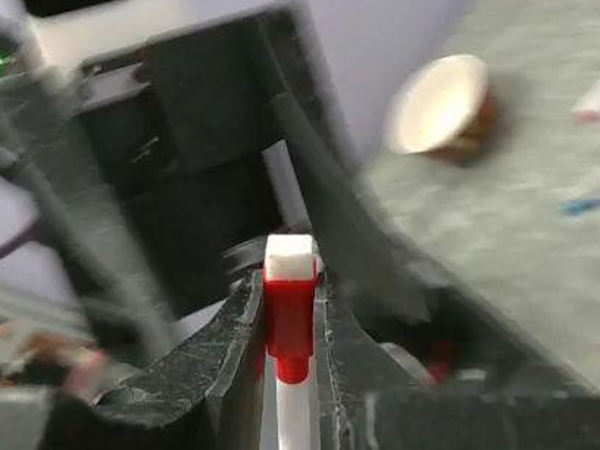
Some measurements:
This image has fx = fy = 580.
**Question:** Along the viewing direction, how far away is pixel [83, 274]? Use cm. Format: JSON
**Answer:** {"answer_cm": 20.1}

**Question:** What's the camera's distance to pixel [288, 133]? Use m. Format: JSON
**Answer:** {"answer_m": 0.212}

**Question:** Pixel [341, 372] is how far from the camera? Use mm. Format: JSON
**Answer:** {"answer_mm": 85}

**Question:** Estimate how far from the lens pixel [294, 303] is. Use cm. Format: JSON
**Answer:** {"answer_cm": 13.7}

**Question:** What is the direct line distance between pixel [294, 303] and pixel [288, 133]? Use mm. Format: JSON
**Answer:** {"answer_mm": 91}

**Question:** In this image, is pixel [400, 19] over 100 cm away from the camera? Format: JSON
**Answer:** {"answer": false}

